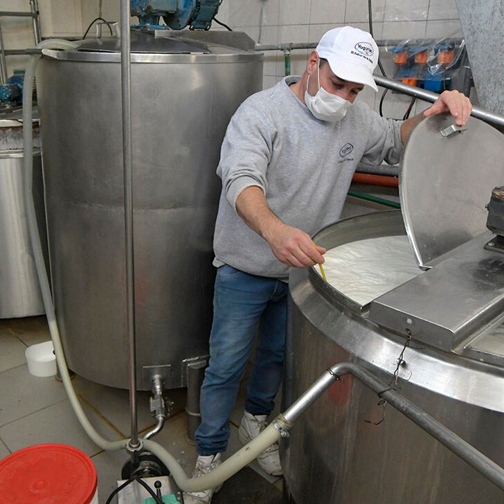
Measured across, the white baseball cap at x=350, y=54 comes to 0.5 ft.
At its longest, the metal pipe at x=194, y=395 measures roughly 1.1 ft.
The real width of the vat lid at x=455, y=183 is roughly 1.4 ft.
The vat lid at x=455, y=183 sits 7.2 ft from the camera.
